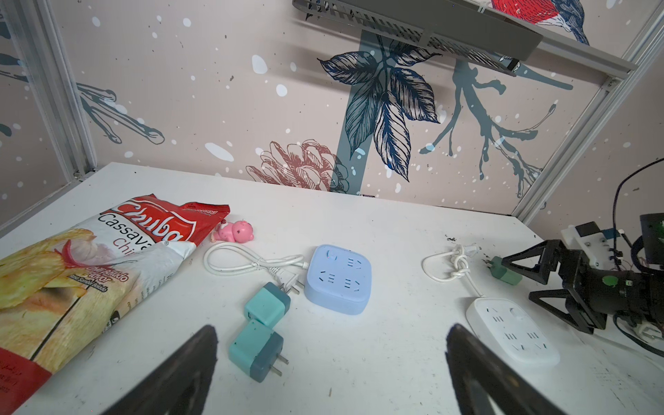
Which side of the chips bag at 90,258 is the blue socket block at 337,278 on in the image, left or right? Right
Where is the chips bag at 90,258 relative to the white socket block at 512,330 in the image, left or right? Left
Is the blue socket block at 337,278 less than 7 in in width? Yes
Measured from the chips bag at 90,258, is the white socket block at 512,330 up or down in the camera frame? Down
